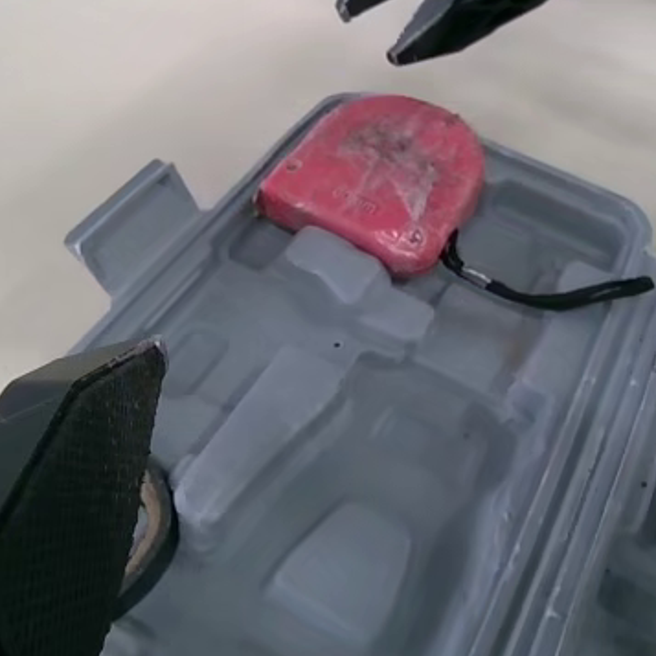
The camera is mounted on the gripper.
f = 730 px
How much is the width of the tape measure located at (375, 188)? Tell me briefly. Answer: To grasp the tape measure located at (375, 188), the gripper must open about 6.0 cm.
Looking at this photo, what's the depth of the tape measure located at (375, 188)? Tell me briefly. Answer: The tape measure located at (375, 188) is at a depth of 22.4 cm.
